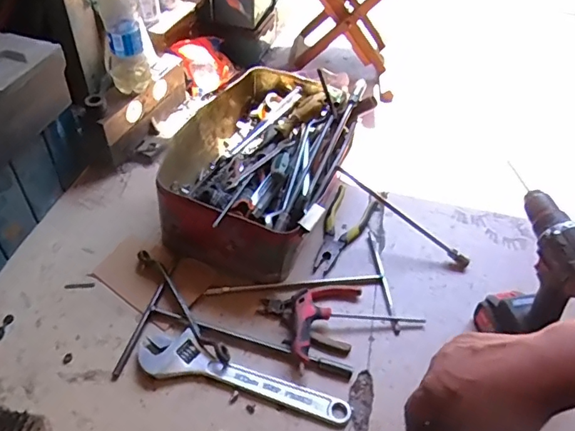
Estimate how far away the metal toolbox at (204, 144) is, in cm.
85.5
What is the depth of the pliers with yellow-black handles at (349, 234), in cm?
84.4
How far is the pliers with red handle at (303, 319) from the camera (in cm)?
72.6
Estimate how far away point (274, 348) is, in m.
0.649
